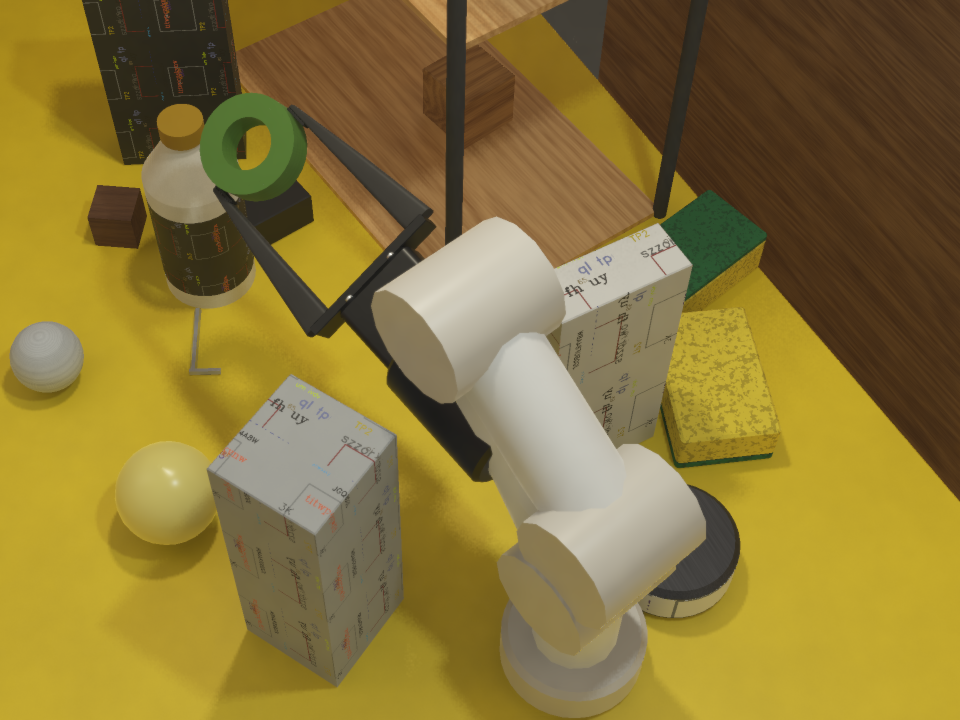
- distance camera the sponge seen at (717, 392)
(A) 203 cm
(B) 853 cm
(C) 417 cm
(D) 99 cm
- D
- Tell me the distance from the viewpoint to the cube seen at (480, 94).
(A) 58 cm
(B) 15 cm
(C) 112 cm
(D) 30 cm
- C
- Quick check: how far is the cube seen at (480, 94) from the sponge seen at (717, 392)?
(A) 31 cm
(B) 21 cm
- A
- If I'm looking through this camera, how far away is the ball seen at (165, 493)?
(A) 64 cm
(B) 91 cm
- B
- Depth to pixel (723, 521), please.
(A) 94 cm
(B) 66 cm
- A
- Tell me the distance between the camera and the bottle seen at (193, 217).
(A) 193 cm
(B) 98 cm
- B
- How far apart are the bottle seen at (193, 217) and pixel (189, 27) in real space, point to point?
(A) 15 cm
(B) 7 cm
(C) 22 cm
(D) 10 cm
- A
- Which of these two is further from the camera: pixel (321, 204), pixel (208, 515)?
(A) pixel (208, 515)
(B) pixel (321, 204)
- B
